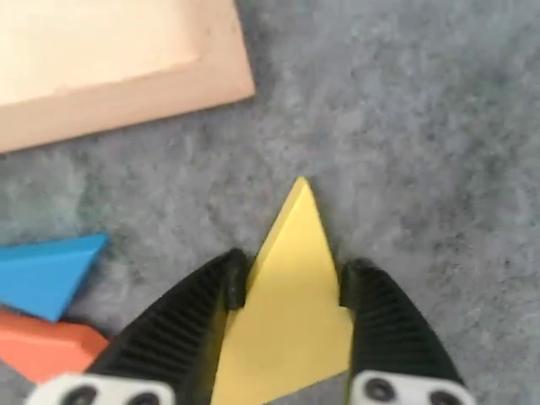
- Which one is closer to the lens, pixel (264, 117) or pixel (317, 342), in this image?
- Pixel (264, 117)
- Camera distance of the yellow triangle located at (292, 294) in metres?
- 0.120 metres
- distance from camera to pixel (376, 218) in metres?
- 0.116 metres
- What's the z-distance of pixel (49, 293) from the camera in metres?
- 0.114 metres
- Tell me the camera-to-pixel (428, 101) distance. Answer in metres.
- 0.101 metres
